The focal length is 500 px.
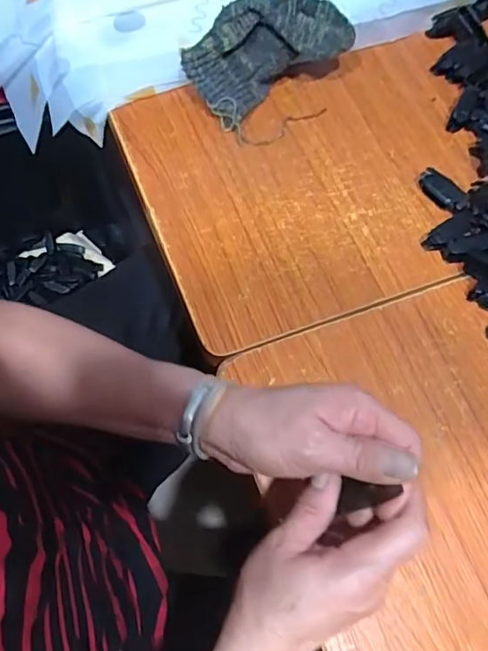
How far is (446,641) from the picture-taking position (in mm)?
319

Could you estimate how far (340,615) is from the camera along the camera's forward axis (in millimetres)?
246

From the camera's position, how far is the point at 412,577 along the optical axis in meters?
0.34

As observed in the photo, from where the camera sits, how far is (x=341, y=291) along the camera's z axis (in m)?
0.43

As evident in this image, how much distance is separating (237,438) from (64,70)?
42.6 cm

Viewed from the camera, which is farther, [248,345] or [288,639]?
[248,345]

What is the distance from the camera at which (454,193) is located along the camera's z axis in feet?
1.51

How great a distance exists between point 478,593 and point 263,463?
205 mm

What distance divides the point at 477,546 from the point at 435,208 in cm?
28.8

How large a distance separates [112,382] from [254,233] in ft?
0.66

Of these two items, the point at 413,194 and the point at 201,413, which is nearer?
the point at 201,413

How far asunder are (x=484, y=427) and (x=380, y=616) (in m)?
0.17

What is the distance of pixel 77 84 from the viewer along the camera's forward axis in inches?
20.23

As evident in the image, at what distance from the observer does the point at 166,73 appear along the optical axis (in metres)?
0.50

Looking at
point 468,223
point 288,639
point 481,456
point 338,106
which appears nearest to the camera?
point 288,639

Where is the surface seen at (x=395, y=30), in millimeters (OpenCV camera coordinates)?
(153, -290, 547)

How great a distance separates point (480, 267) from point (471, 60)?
235 millimetres

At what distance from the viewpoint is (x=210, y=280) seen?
42.7 cm

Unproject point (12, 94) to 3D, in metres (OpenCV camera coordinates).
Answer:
(-0.262, -0.253, 0.599)

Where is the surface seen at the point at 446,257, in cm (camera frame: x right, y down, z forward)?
(17.3, -5.3, 43.9)

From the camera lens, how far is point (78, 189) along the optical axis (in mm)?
928

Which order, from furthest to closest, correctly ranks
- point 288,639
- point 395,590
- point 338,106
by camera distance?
1. point 338,106
2. point 395,590
3. point 288,639

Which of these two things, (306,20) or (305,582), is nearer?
(305,582)
